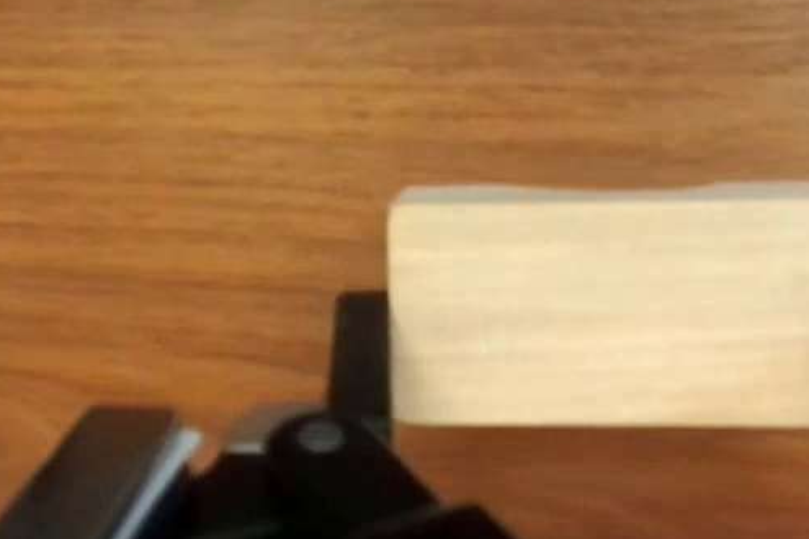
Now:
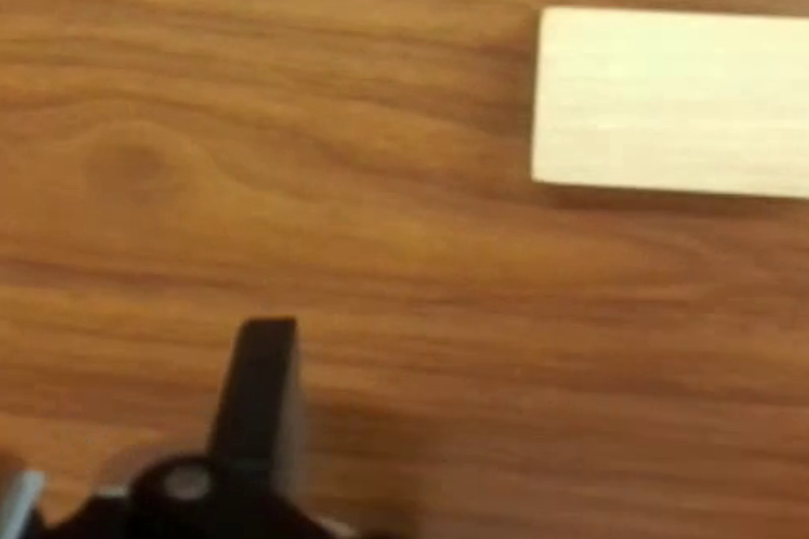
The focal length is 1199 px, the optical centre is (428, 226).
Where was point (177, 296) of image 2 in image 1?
out of view
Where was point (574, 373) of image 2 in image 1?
out of view
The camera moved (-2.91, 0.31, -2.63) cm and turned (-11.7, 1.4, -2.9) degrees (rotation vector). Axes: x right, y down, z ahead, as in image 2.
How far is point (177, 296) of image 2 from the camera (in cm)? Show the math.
In image 1: out of view, so can't triangulate
Depth ≈ 25.1 cm
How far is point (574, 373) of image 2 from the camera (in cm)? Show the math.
In image 1: out of view, so can't triangulate
Depth ≈ 24.6 cm
